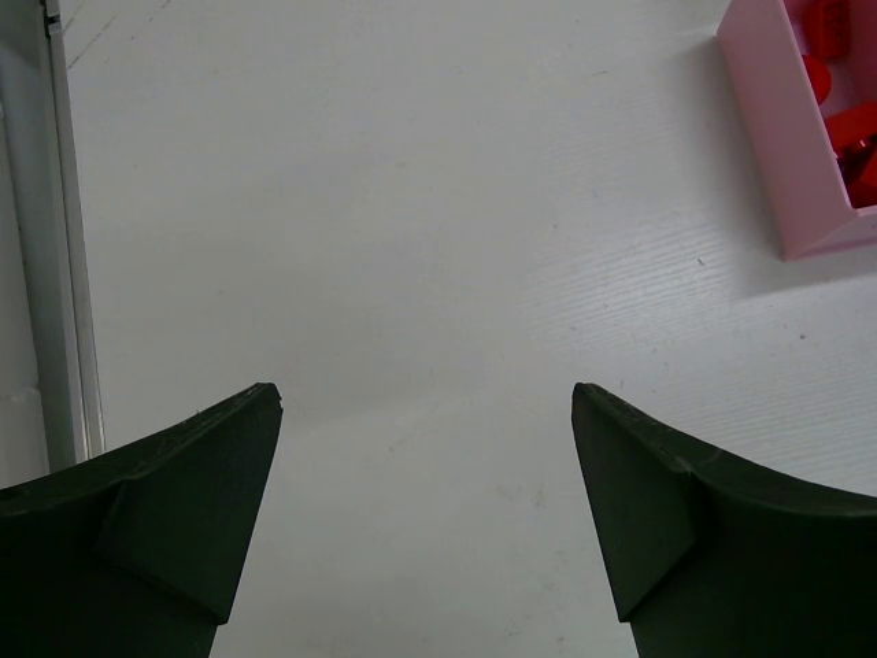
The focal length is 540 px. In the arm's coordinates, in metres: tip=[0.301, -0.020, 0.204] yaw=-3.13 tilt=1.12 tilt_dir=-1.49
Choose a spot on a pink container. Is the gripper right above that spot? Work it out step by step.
Pink container: at (762, 41)
Spot straight below the gripper: (479, 431)
Error right in the image ≈ 0.173 m
Error up in the image ≈ 0.216 m
Image right, in the arm's axes = (cos(yaw), sin(yaw)) = (cos(-3.13), sin(-3.13)) = (-1.000, -0.012)
Image up, in the arm's axes = (-sin(yaw), cos(yaw)) = (0.012, -1.000)
Move = error right × image right + error up × image up = 0.173 × (-1.000, -0.012) + 0.216 × (0.012, -1.000) = (-0.170, -0.218) m
Goal = tip + move = (0.301, -0.020) + (-0.170, -0.218) = (0.131, -0.238) m
Distance to move = √((-0.170)² + (-0.218)²) = 0.276 m
Lined up (within 0.02 m)? 0.276 ≥ 0.02, so no
